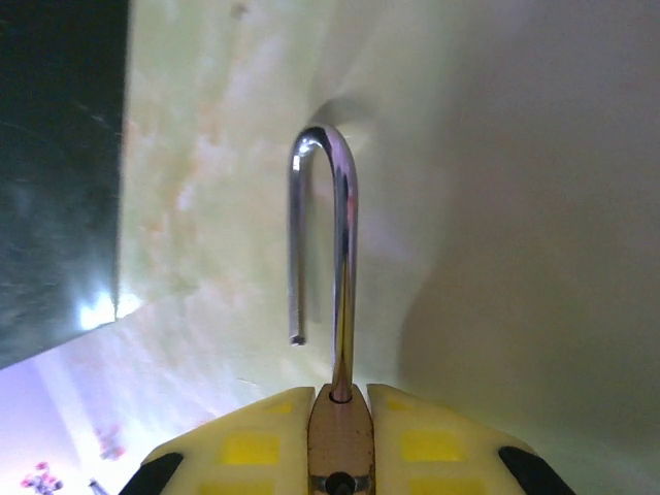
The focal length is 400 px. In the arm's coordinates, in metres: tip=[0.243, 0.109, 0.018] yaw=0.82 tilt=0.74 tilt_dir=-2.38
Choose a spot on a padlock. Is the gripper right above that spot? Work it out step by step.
Padlock: at (338, 438)
Spot straight below the gripper: (364, 385)
Offset right in the picture: about 0.010 m (as if seen from straight overhead; perspective puts the point's pixel left of the landing spot)
Offset up in the picture: about 0.007 m (as if seen from straight overhead; perspective puts the point's pixel below the landing spot)
Picture right, in the arm's axes = (cos(yaw), sin(yaw)) = (cos(0.82), sin(0.82)) = (0.682, 0.731)
Picture up, in the arm's axes = (-sin(yaw), cos(yaw)) = (-0.731, 0.682)
Move = offset right * picture right + offset up * picture up = 0.010 * (0.682, 0.731) + 0.007 * (-0.731, 0.682) = (0.002, 0.012) m
New position = tip + move = (0.243, 0.109) + (0.002, 0.012) = (0.245, 0.121) m
Distance to move = sqrt(0.002^2 + 0.012^2) = 0.012 m
Lined up (within 0.02 m)? 0.012 < 0.02, so yes
